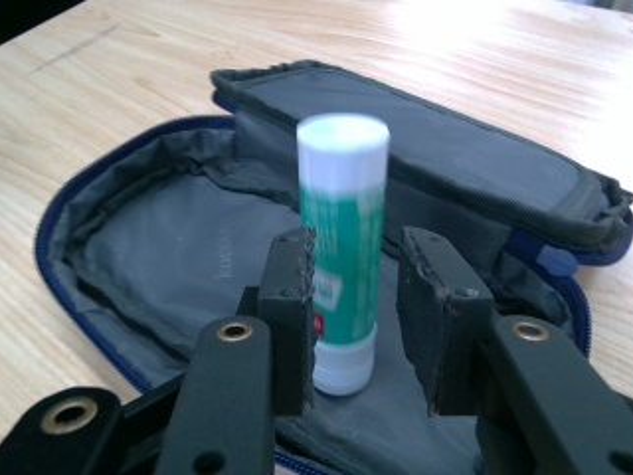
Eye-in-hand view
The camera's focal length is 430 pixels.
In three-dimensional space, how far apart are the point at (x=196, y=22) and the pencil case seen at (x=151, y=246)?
10.1 inches.

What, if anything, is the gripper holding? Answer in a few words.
Nothing; its jaws are open

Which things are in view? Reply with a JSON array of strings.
["glue stick", "pencil case", "wooden table", "gripper"]

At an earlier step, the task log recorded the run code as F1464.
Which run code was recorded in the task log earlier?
F1464

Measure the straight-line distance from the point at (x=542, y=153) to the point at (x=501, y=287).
2.9 inches.

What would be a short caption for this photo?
Glue stick in an open pencil case

